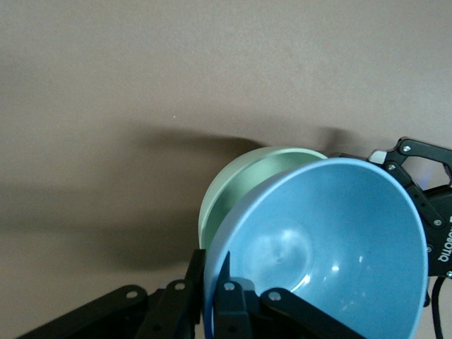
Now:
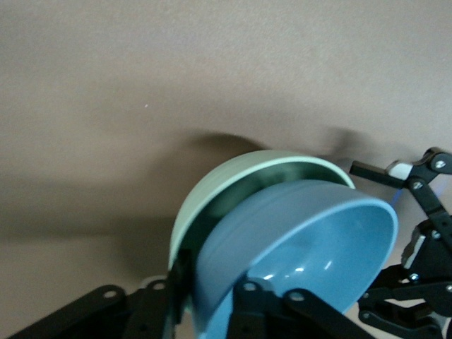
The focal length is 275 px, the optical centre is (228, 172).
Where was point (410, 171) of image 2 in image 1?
[385, 157]
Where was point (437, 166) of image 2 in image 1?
[404, 150]
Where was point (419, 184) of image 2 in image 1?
[393, 166]
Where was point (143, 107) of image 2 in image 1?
[172, 118]
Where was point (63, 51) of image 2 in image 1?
[115, 80]
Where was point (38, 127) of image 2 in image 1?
[96, 137]
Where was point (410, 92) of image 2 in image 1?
[386, 93]
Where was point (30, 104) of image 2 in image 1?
[91, 121]
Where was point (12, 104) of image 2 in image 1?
[79, 121]
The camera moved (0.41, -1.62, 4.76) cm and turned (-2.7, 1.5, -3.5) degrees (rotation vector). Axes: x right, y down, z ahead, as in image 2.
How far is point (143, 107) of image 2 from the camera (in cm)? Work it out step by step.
Match in image 1: (172, 118)
Lens distortion: small
Without the rotation = (172, 118) rotated by (2.7, -1.5, 3.5) degrees = (168, 100)
Parallax in x = 168 − 143 = 25 px
Pixels from centre = 168 − 228 = -60 px
Depth = (focal length × move right − pixels from centre × move ahead) / parallax = (275 × 0.41 − (-60) × 4.76) / 25 = (112.75 − (-285.6)) / 25 = 398.35 / 25 = 15.9 cm
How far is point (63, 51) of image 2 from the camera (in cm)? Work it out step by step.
Match in image 1: (115, 80)
Lens distortion: small
Without the rotation = (115, 80) rotated by (2.7, -1.5, 3.5) degrees = (111, 57)
Parallax in x = 111 − 63 = 48 px
Pixels from centre = 111 − 228 = -117 px
Depth = (focal length × move right − pixels from centre × move ahead) / parallax = (275 × 0.41 − (-117) × 4.76) / 48 = (112.75 − (-556.92)) / 48 = 669.67 / 48 = 14.0 cm
